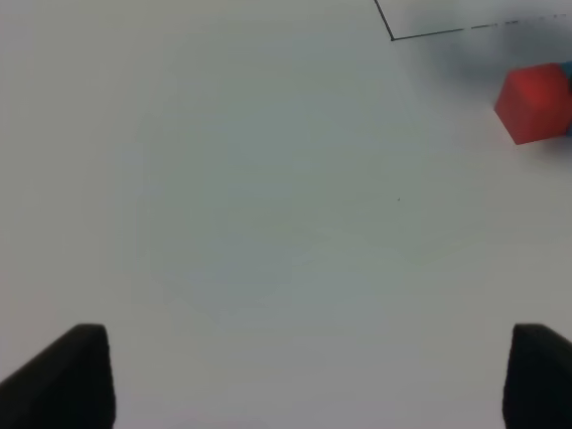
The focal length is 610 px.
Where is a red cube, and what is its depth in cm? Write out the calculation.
Location: (537, 106)
Endpoints: (530, 67), (545, 138)
Span in the image = √((545 - 530)² + (138 - 67)²) = 73 px
Actual span ≈ 5.3 cm
Distance from the camera = focal length × actual span / span in the image = 610 × 5.3 / 73 = 44.3 cm
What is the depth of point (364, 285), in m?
0.378
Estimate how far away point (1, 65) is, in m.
0.542
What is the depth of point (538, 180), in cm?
42.6
